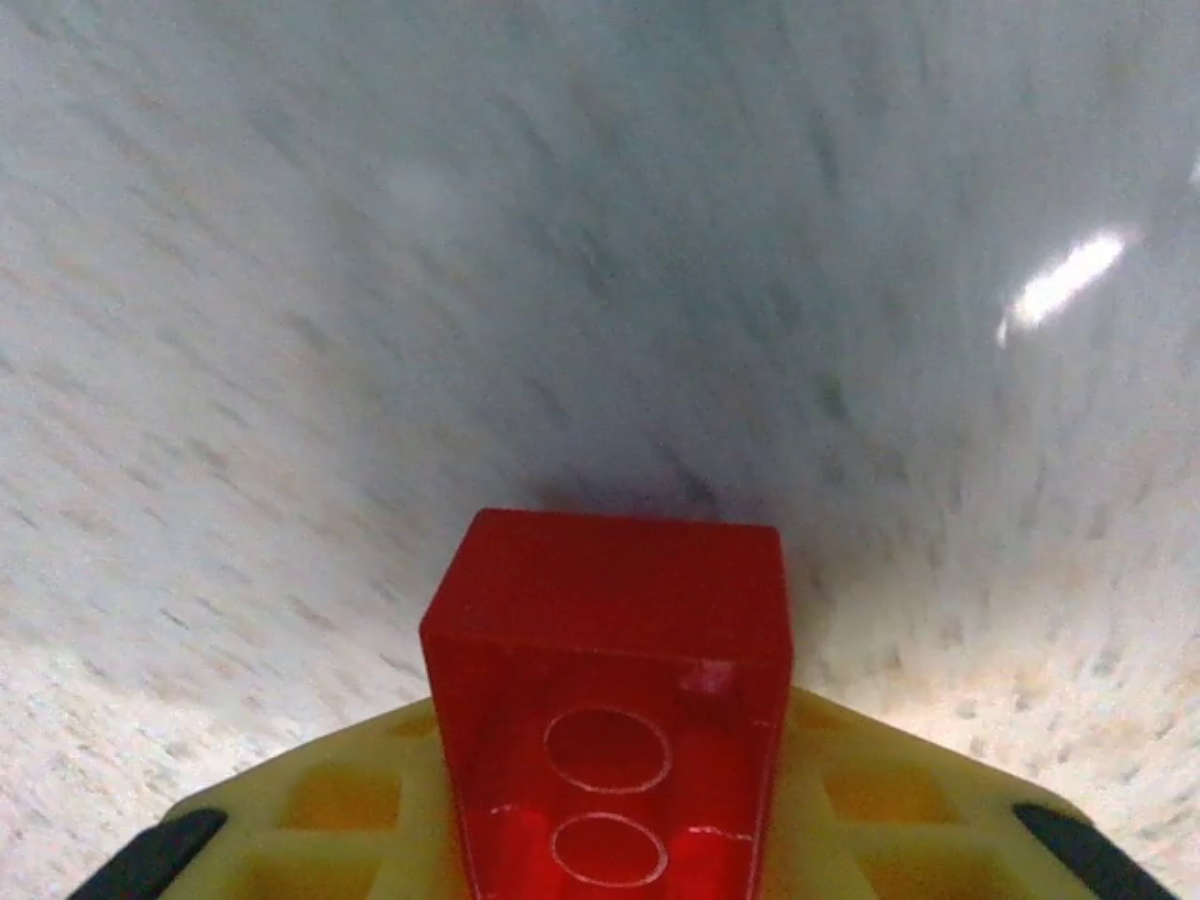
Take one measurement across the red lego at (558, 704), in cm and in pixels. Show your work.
True span: about 3.1 cm
Edge pixels: (435, 704), (786, 704)
Span in the image = 786 - 435 = 351 px
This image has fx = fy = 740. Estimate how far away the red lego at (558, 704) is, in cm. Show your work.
Distance = focal length * true span / span in the image = 740 * 3.1 / 351 = 6.5 cm
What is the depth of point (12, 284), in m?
0.089
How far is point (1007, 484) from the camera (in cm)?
7.7
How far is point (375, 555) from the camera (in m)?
0.100
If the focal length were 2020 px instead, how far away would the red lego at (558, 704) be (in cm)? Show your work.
Distance = focal length * true span / span in the image = 2020 * 3.1 / 351 = 17.8 cm
